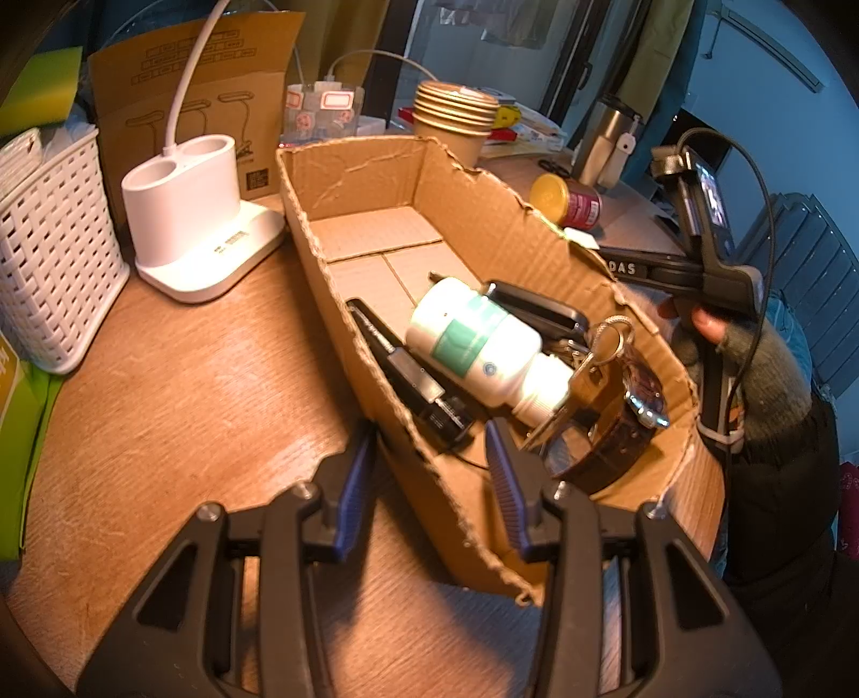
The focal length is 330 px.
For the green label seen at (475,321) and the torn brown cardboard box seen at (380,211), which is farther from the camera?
The torn brown cardboard box

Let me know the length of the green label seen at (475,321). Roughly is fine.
Approx. 4 cm

